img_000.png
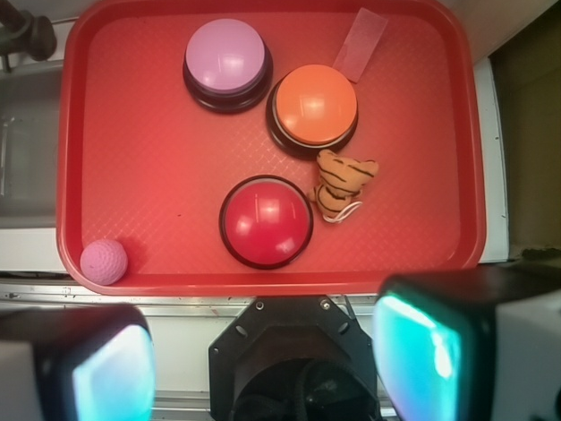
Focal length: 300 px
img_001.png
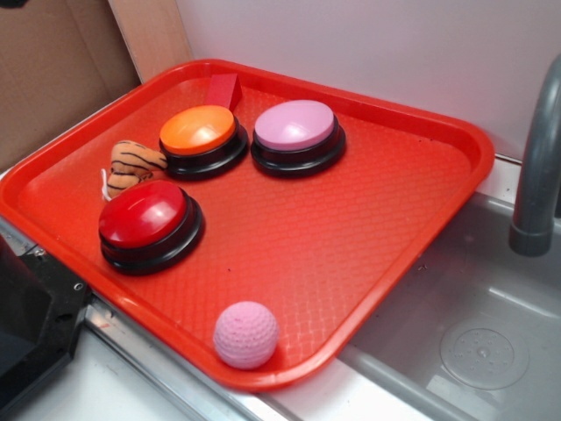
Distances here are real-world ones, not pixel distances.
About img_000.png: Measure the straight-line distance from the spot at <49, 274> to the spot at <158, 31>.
About 32.1 centimeters apart.

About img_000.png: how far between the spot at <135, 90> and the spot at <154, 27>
My estimate is 8.3 centimeters.

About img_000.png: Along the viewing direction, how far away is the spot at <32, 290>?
Looks like 32.5 centimeters.

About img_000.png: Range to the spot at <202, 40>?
Its depth is about 30.0 centimeters.

